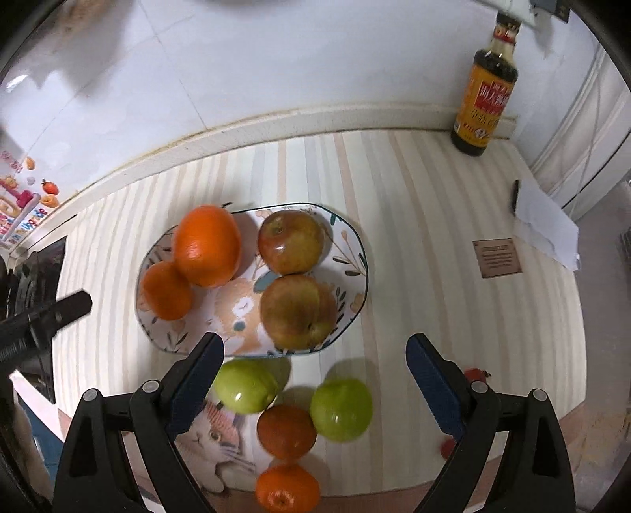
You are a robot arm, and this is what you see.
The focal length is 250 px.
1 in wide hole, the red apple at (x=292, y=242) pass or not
no
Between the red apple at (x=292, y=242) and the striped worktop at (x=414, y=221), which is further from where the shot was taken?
the striped worktop
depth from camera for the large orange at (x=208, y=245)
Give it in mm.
about 208 mm
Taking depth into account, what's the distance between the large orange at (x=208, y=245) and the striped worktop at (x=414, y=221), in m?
about 0.230 m
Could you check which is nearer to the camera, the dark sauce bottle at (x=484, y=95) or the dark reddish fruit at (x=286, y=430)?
the dark reddish fruit
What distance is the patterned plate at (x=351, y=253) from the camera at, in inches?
about 9.6 in
